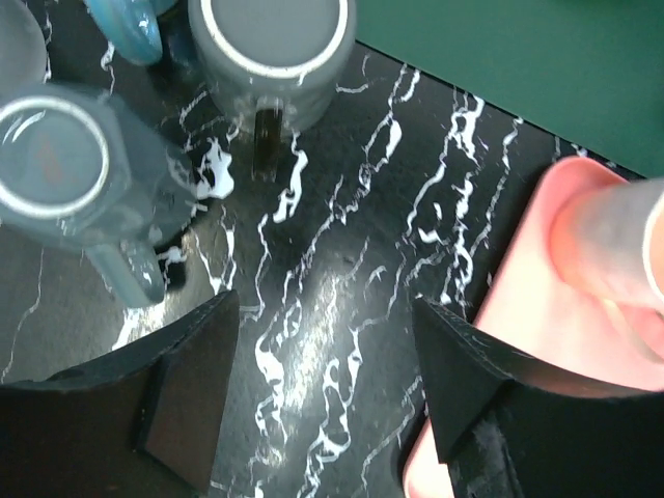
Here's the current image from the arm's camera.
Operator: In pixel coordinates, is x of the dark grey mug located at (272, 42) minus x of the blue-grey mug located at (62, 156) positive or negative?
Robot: positive
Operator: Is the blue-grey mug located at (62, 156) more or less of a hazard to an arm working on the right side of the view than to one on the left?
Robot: less
